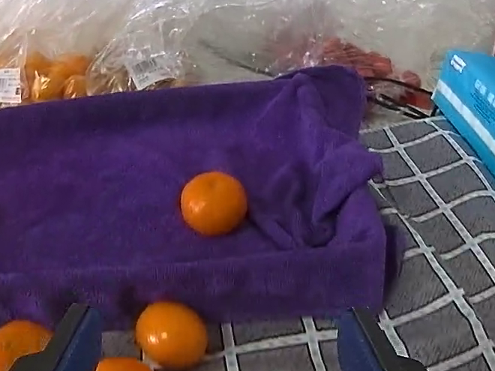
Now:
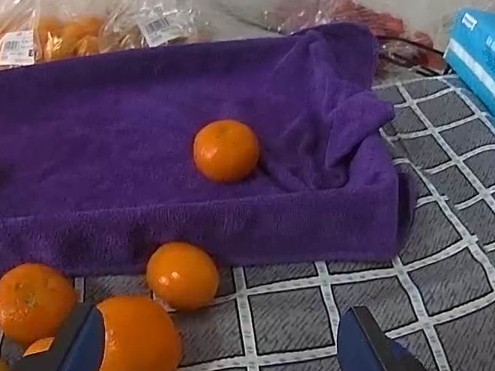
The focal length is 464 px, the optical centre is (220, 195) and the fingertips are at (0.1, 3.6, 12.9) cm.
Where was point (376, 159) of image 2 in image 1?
[364, 214]
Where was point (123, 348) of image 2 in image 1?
out of view
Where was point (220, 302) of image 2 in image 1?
[209, 360]
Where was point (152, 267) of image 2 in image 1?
[141, 325]
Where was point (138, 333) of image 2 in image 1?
out of view
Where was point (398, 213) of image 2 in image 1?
[385, 269]
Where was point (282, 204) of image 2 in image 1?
[270, 263]
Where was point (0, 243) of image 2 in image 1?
out of view
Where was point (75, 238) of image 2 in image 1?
[64, 296]
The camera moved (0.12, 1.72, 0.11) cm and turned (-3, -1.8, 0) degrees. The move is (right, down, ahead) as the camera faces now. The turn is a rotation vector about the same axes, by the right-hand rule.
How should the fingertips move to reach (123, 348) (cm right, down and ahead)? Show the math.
Match in image 1: out of view, so can't triangulate
Depth ~ 16.8 cm
Right of the camera ~ -3.7 cm
Down from the camera ~ 5.8 cm
From the fingertips = (right, down, depth) - fingertips = (-3.7, 5.8, 16.8) - (0.1, 3.6, 12.9) = (-3.8, 2.2, 3.9) cm
Is that point where the fingertips would close? no
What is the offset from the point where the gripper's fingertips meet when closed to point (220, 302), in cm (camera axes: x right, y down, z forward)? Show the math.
Match in image 1: (209, 360)
Lens distortion: too large to triangulate
Depth ~ 21.8 cm
Right of the camera = (x - centre x) * depth / focal length = (220 - 220) * 21.8 / 464 = 0.0 cm
Down from the camera = (y - centre y) * depth / focal length = (302 - 195) * 21.8 / 464 = 5.0 cm
From the fingertips = (right, down, depth) - fingertips = (0.0, 5.0, 21.8) - (0.1, 3.6, 12.9) = (-0.1, 1.4, 8.9) cm
Is that point where the fingertips would close? no
